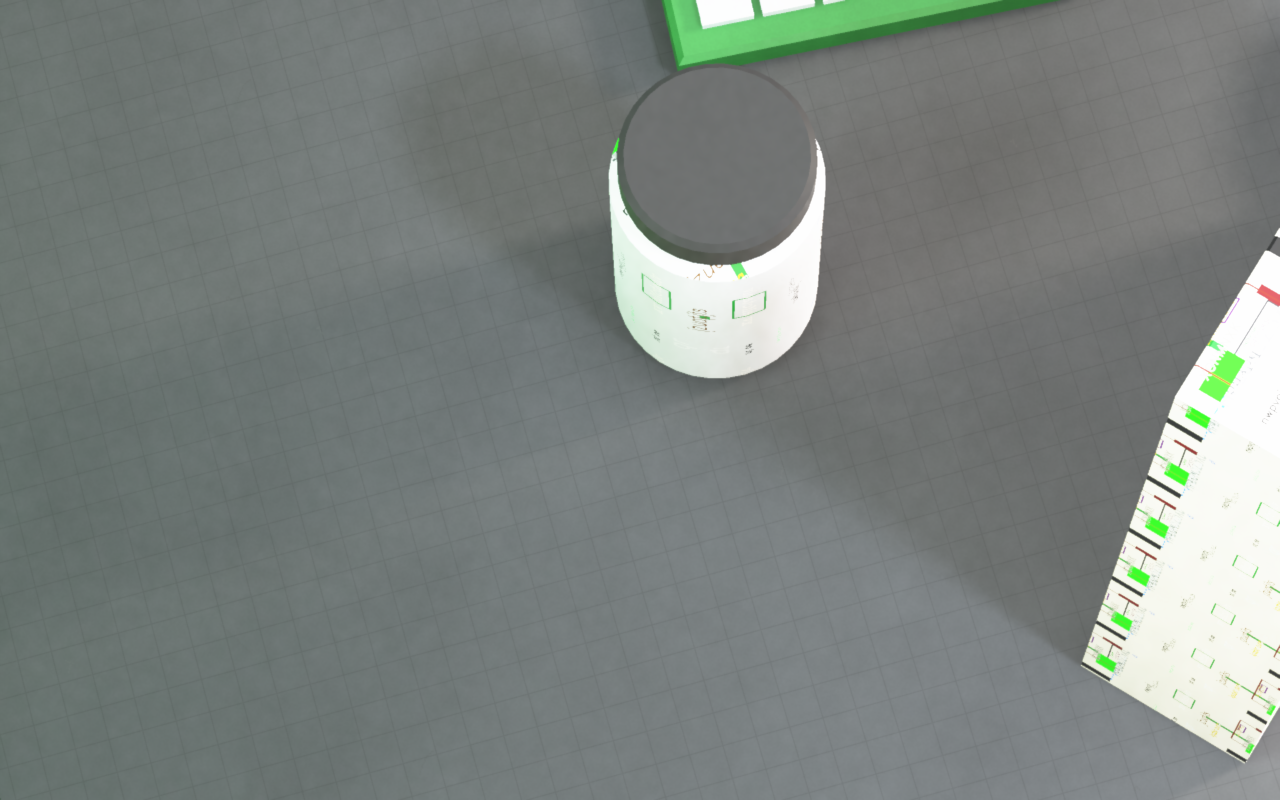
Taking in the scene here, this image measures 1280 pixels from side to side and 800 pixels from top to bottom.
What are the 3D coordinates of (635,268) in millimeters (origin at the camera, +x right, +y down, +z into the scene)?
(-1, -38, 1266)

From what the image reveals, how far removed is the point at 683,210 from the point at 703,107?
3.1 centimetres

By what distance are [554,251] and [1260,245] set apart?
215 mm

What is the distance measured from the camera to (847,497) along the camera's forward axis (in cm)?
132.6

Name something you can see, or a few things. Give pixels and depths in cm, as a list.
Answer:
- jar (716,220): 122.7 cm

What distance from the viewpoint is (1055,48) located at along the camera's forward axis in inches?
53.79

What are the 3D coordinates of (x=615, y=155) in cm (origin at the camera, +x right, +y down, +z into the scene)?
(-0.7, -6.9, 125.3)

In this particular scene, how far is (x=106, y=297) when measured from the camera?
1.35 m

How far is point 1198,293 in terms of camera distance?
1343 mm

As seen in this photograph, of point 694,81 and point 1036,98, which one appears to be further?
point 1036,98

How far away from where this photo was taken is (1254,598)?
1.15 m

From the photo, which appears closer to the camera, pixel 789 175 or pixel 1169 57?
pixel 789 175

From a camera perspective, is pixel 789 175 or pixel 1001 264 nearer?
pixel 789 175

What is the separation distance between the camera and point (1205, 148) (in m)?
1.36

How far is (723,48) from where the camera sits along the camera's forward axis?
1.35 meters

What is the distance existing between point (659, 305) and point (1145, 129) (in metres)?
0.18

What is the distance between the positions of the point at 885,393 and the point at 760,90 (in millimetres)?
135

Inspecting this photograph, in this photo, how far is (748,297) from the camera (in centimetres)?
126.0
